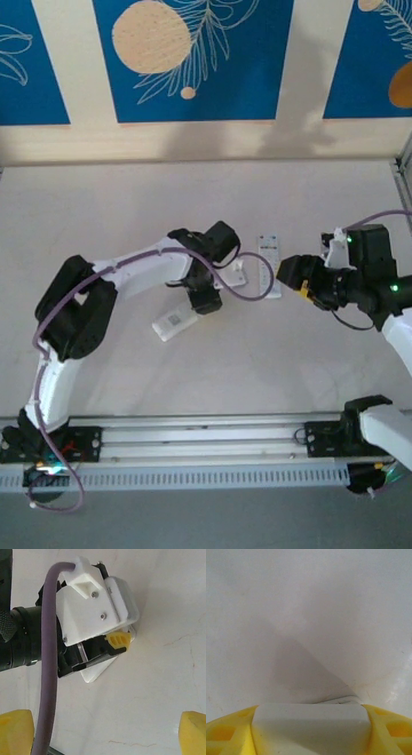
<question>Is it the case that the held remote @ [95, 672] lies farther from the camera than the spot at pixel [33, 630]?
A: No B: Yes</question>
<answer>B</answer>
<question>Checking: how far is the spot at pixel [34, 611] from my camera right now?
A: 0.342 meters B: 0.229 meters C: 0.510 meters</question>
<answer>B</answer>
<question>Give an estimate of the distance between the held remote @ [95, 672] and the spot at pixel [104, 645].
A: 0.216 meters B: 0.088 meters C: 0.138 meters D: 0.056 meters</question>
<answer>C</answer>
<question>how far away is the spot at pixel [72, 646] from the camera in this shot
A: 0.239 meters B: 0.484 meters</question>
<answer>A</answer>
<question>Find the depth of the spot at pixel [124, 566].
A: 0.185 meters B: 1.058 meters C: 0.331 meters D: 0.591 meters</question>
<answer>C</answer>
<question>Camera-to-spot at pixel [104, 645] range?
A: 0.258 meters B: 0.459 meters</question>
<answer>A</answer>
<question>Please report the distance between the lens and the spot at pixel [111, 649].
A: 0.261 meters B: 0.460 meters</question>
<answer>A</answer>
